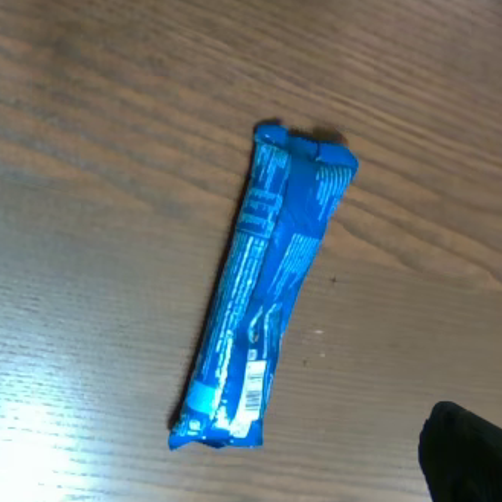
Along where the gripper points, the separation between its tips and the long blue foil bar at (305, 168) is 19.2 centimeters.
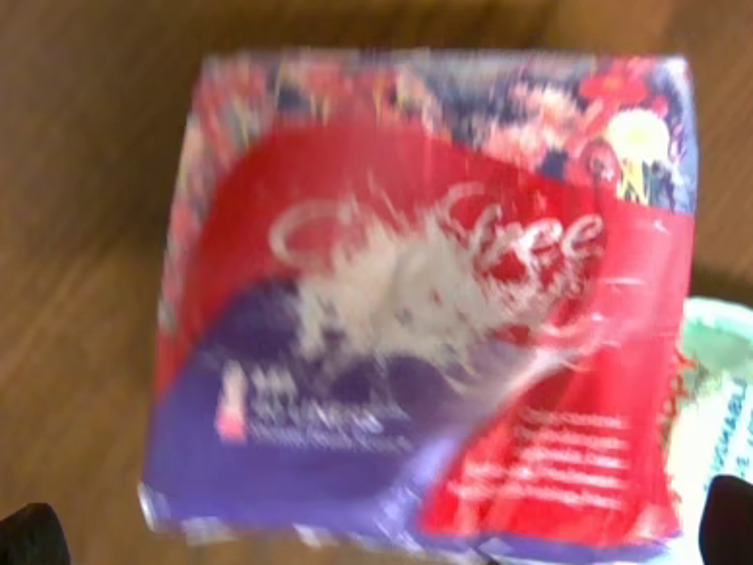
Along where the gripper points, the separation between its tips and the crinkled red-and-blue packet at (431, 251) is 6.8 centimeters.
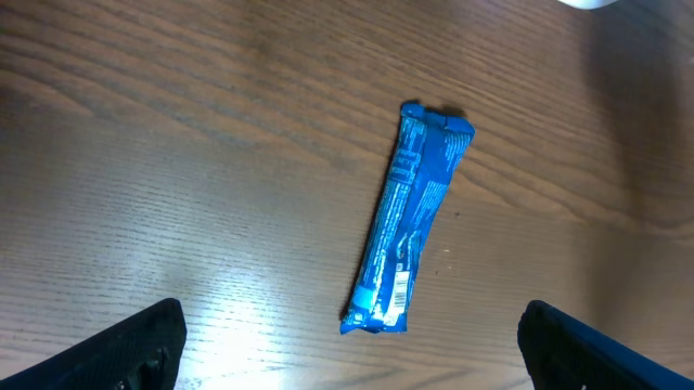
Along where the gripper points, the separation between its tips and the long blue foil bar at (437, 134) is 19.2 centimeters.
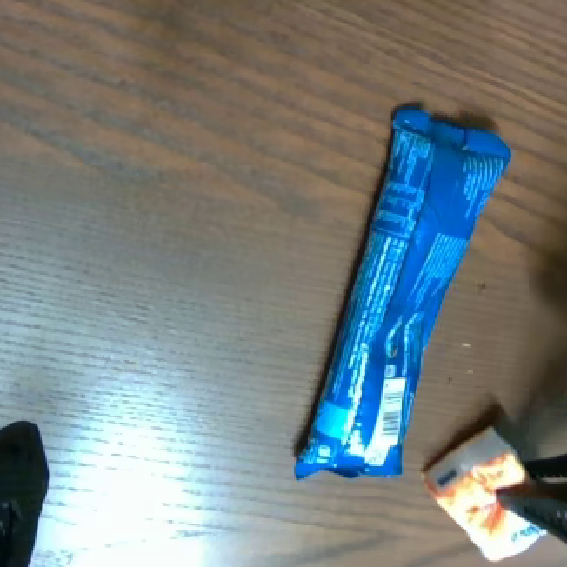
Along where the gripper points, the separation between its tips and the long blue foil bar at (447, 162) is 19.1 centimeters.
